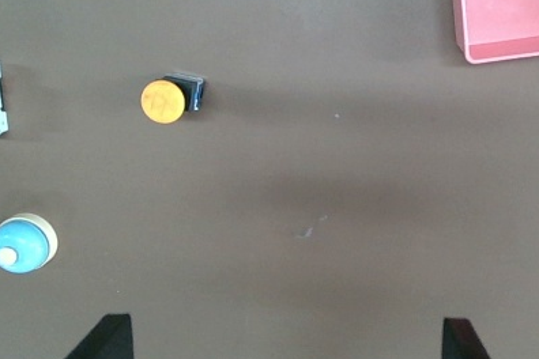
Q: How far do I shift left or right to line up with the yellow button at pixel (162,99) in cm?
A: About 13.4 centimetres left.
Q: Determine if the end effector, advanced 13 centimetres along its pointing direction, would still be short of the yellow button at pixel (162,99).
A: Yes
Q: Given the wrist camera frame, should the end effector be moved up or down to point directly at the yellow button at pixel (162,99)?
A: Up, toward the yellow button at pixel (162,99).
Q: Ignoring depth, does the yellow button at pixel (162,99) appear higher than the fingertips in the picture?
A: Yes.
